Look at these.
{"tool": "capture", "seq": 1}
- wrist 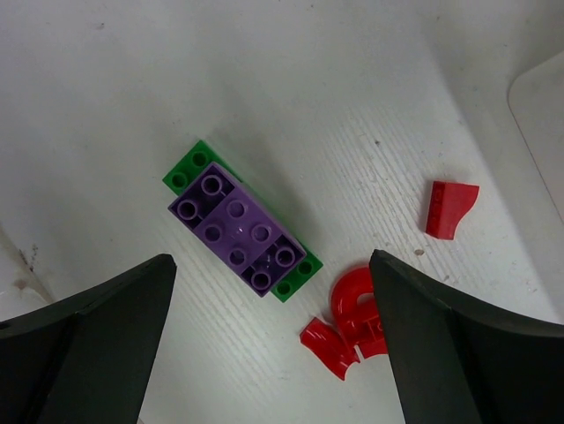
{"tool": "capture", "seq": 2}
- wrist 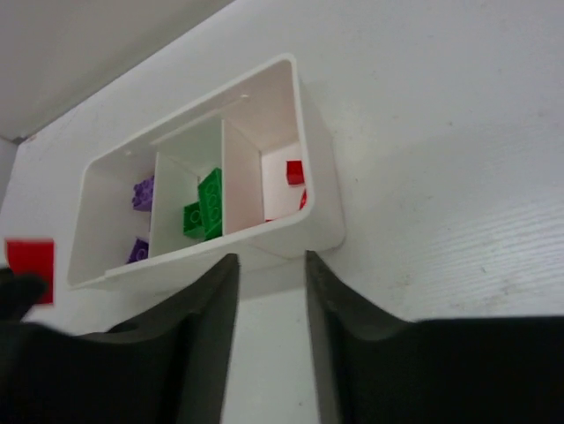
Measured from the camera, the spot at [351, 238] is 12 in away.
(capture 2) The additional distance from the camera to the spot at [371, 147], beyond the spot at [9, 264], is 6 in.
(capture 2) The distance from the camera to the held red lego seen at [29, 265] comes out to 6 in.
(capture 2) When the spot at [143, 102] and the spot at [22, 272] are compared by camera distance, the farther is the spot at [143, 102].
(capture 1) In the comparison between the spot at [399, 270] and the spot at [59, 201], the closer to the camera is the spot at [399, 270].
